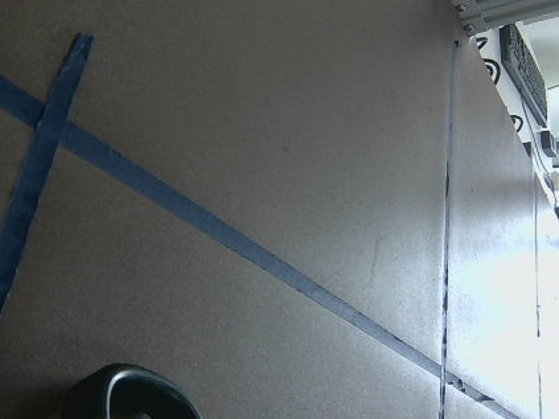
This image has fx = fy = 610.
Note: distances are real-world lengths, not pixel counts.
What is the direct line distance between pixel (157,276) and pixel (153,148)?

51 millimetres

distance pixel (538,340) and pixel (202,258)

720 millimetres

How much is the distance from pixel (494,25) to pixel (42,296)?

581 millimetres

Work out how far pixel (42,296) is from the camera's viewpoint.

195 millimetres

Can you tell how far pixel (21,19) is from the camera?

200 millimetres

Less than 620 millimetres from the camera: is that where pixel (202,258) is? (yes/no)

Yes

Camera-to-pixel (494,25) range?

642 millimetres

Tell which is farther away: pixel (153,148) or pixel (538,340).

Pixel (538,340)

